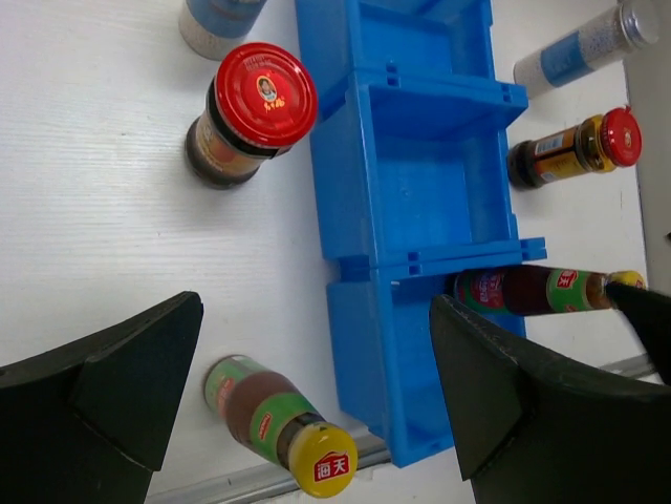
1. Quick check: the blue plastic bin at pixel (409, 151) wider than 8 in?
no
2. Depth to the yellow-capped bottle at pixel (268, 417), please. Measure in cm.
23.1
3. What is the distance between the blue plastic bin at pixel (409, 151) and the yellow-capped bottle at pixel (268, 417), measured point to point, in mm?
343
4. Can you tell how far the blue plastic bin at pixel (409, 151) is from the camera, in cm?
47.1
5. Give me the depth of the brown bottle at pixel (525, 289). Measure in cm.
38.7
